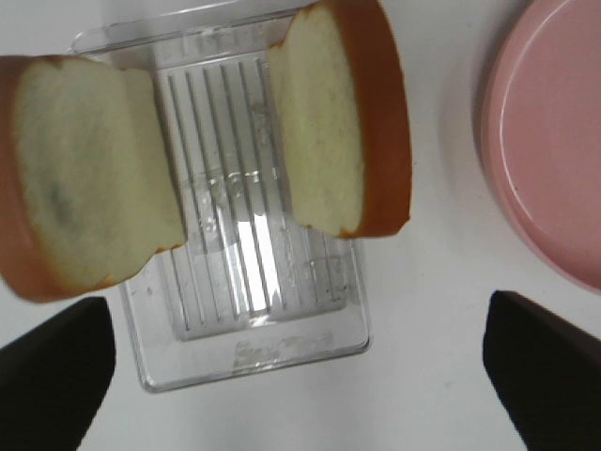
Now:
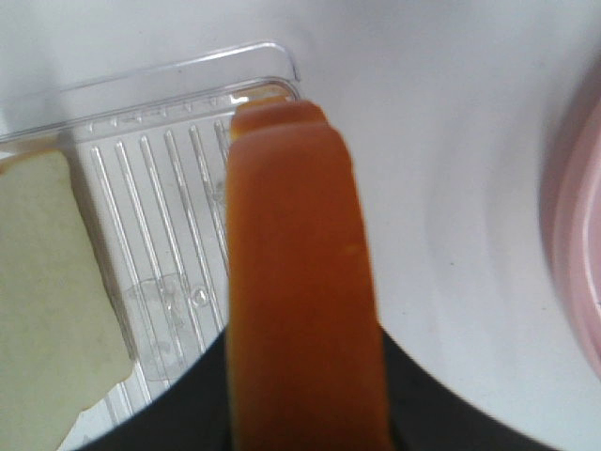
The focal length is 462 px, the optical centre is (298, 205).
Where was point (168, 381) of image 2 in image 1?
[209, 255]
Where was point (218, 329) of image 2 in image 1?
[249, 213]
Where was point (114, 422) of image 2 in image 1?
[165, 287]
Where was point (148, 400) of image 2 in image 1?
[193, 270]
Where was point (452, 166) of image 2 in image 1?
[416, 94]
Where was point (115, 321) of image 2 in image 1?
[174, 203]
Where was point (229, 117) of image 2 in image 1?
[266, 55]
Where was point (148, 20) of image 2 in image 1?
out of view
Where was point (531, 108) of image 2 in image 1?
[466, 56]
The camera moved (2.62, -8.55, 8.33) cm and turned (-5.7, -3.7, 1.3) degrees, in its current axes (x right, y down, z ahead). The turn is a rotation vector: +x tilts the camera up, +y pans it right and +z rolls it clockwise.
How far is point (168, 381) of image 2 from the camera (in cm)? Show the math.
Match in image 1: (209, 255)
Lens distortion: small
Corrected for the turn = (209, 255) rotated by (5.7, 3.7, -1.3) degrees = (241, 210)
Shift in y = 210 − 381 = -171 px
Pixels from centre = 210 − 205 = 5 px
Depth = (focal length × move down − pixels from centre × move ahead) / shift = (462 × (-8.55) − 5 × 8.33) / (-171) = (-3950.1 − 41.65) / (-171) = -3991.75 / (-171) = 23.3 cm
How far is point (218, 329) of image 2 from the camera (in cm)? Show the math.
Match in image 1: (249, 213)
Lens distortion: small
Corrected for the turn = (249, 213) rotated by (5.7, 3.7, -1.3) degrees = (279, 168)
Shift in y = 168 − 329 = -161 px
Pixels from centre = 168 − 205 = -37 px
Depth = (focal length × move down − pixels from centre × move ahead) / shift = (462 × (-8.55) − (-37) × 8.33) / (-161) = (-3950.1 − (-308.21)) / (-161) = -3641.89 / (-161) = 22.6 cm
